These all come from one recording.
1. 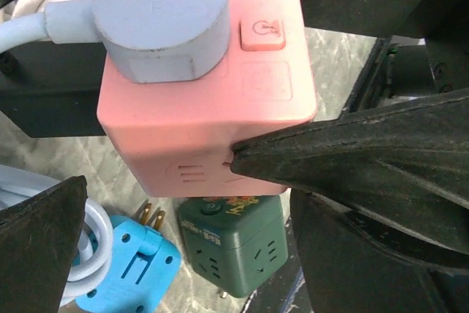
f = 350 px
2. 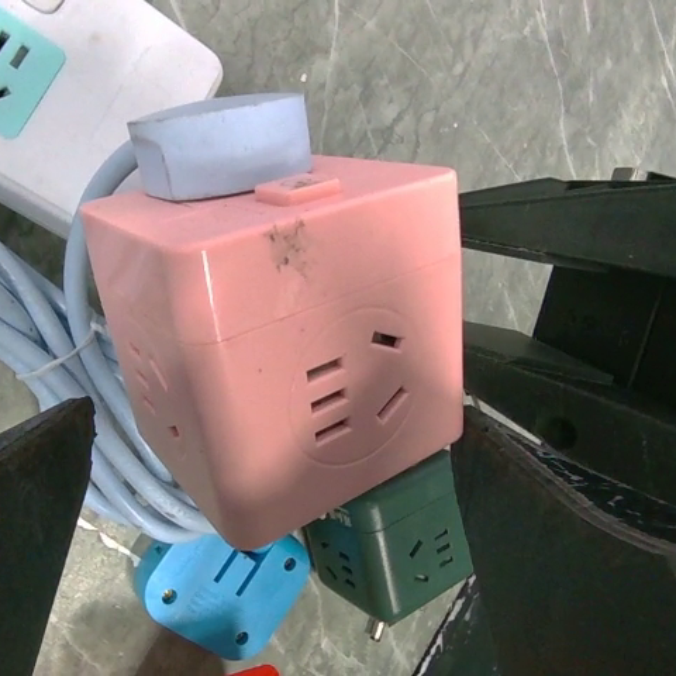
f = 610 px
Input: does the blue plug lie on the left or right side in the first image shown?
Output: Left
